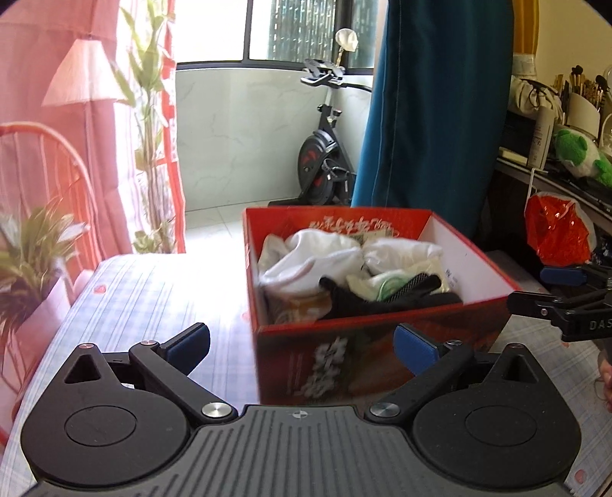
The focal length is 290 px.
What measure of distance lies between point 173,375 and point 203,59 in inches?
81.81

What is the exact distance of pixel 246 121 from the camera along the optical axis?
1770 mm

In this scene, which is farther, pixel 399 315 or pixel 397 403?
pixel 399 315

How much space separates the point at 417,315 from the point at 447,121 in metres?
0.414

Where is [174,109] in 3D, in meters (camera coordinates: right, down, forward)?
(-0.409, -0.480, 0.773)

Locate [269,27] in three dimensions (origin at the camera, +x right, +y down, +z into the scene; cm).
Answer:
(-22.9, -166.3, 156.0)

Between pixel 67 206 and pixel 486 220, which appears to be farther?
pixel 486 220

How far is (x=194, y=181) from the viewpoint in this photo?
1.831 meters

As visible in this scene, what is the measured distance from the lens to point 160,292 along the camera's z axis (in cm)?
41.2

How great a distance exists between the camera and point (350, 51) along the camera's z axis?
5.505 ft

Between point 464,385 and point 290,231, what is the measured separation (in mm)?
344

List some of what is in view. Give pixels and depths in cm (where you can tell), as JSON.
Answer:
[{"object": "teal curtain", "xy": [432, 114], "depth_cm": 43.9}, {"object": "exercise bike", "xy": [325, 168], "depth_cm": 135.0}, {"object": "black glove-like cloth", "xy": [365, 305], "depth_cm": 27.1}, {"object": "red plastic bag", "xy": [558, 233]}, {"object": "tablecloth", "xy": [153, 298], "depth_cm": 39.7}, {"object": "red cardboard box", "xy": [367, 355], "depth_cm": 24.0}]

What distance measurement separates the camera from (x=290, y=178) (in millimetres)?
2111

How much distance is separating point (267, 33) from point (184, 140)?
1000 millimetres

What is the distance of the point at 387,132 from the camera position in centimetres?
45.6

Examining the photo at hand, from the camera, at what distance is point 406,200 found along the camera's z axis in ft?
1.770

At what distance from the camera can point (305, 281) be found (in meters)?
0.285

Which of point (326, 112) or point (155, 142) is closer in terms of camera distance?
point (155, 142)
